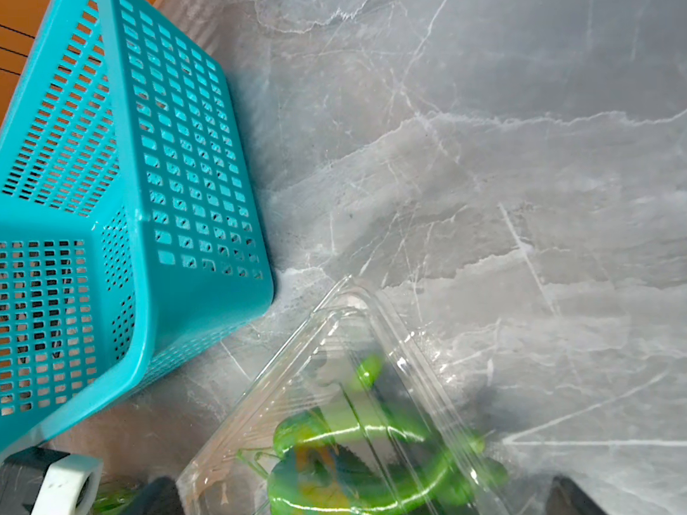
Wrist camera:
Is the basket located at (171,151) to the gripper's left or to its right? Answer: Left
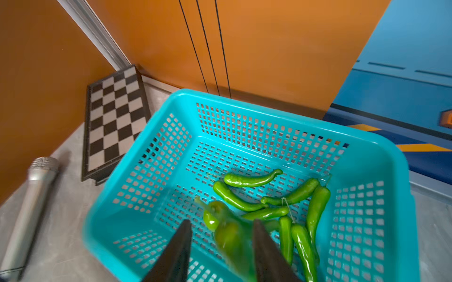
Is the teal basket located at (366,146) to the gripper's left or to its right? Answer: Right
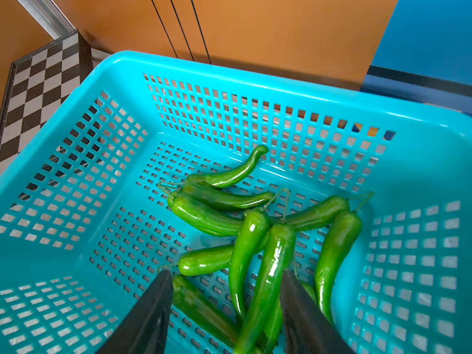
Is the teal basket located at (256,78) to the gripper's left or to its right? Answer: Right
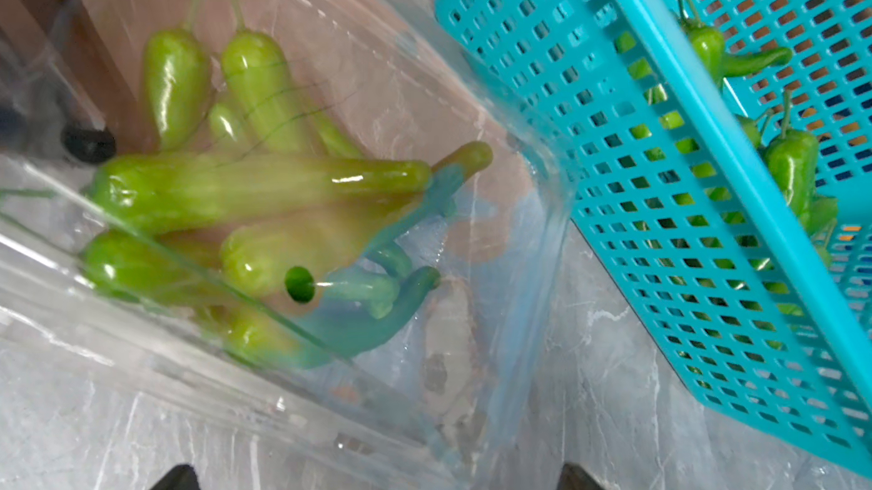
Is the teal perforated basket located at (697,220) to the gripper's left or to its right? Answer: Right
